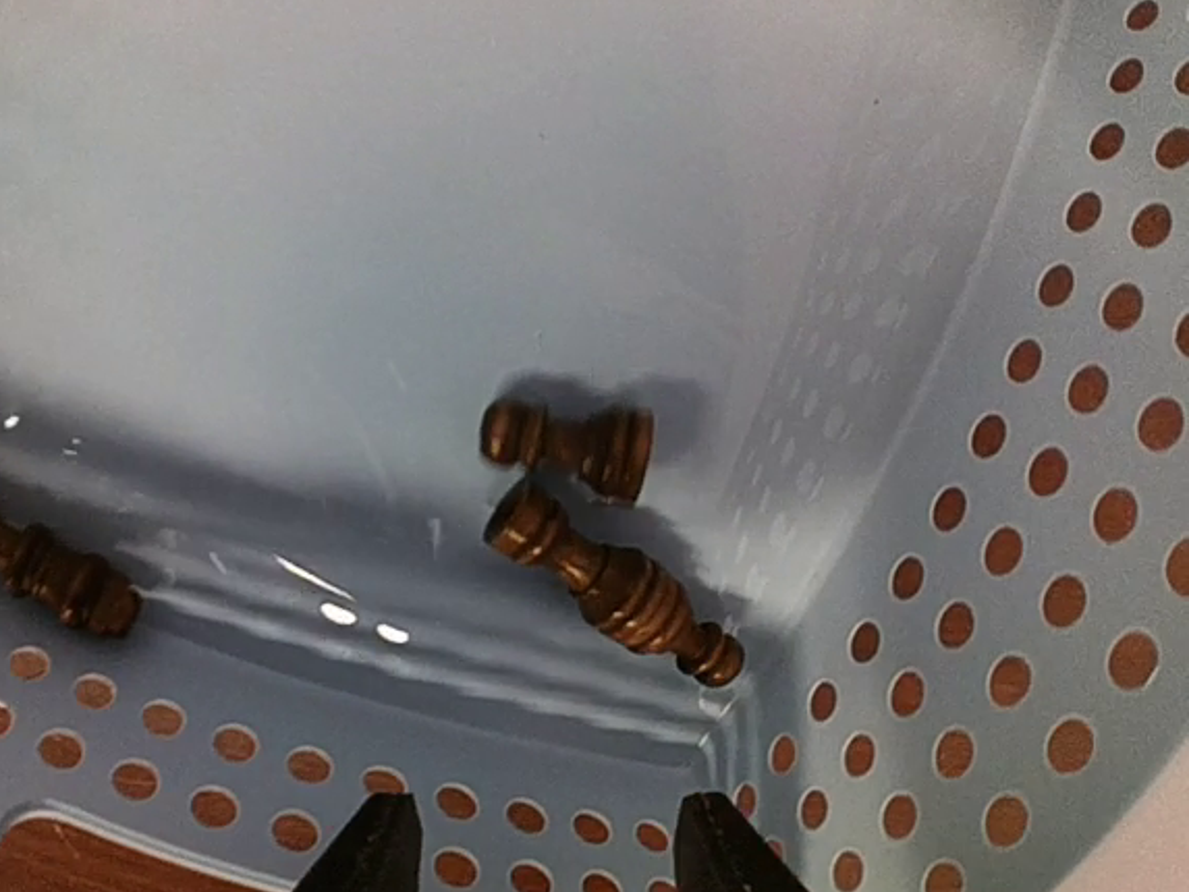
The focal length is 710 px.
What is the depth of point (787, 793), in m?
0.123
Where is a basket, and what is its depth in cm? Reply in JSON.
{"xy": [223, 237], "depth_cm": 10.3}
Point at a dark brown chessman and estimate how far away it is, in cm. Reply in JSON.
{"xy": [629, 596], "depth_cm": 12.5}
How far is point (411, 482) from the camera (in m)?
0.122
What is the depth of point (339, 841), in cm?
7.7
